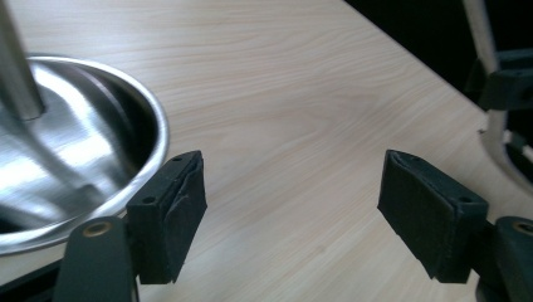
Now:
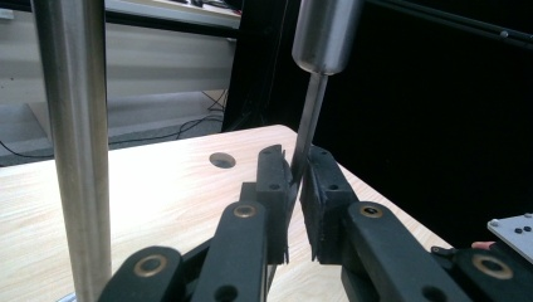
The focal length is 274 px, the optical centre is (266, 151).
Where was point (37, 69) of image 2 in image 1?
out of view
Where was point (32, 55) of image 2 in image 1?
out of view
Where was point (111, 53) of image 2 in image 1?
out of view
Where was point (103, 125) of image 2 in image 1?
moved
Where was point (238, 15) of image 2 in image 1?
out of view
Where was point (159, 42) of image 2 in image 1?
out of view
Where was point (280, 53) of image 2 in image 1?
out of view
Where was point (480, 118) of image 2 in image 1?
out of view
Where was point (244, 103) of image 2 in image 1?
out of view
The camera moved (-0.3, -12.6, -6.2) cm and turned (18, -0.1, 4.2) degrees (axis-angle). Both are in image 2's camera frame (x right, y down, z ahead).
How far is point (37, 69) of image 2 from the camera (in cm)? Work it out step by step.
Same point in image 1: out of view, so can't triangulate
Depth by eye ≈ 109.2 cm
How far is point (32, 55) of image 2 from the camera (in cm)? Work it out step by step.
Same point in image 1: out of view, so can't triangulate
Depth by eye ≈ 105.8 cm
